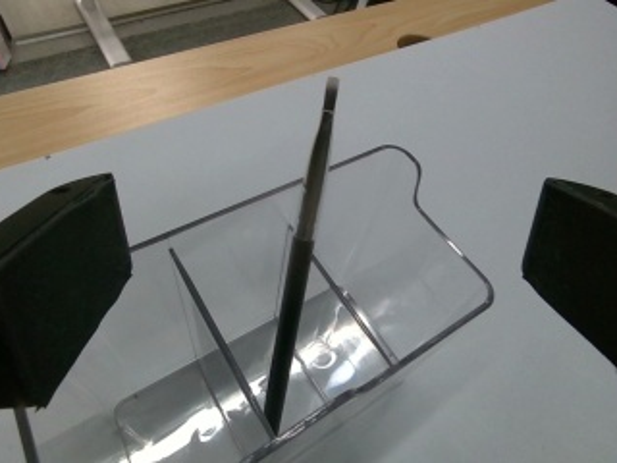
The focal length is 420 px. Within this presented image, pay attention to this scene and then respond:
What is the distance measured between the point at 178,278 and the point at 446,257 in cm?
9.0

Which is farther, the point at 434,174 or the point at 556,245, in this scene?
the point at 434,174

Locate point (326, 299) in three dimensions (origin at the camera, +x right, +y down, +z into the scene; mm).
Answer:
(9, 36, 221)

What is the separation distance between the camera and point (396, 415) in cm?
19.3

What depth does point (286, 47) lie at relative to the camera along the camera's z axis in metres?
0.398

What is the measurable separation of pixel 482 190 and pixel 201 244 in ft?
0.740

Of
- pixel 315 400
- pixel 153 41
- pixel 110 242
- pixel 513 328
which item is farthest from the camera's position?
pixel 153 41

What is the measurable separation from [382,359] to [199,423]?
0.293 feet

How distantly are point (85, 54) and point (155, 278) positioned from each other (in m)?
1.555

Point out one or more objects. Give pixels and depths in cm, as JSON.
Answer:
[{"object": "dark brush", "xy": [299, 280], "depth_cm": 13.8}]

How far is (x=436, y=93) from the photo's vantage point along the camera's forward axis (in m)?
0.349

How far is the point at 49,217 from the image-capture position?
0.067 metres

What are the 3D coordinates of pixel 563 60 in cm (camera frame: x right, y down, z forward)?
(24.8, -16.6, 40.7)

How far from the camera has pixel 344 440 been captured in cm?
18.4

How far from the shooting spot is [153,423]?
17.5cm

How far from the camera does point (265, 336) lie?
205mm

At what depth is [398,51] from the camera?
38.1cm

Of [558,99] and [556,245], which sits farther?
[558,99]
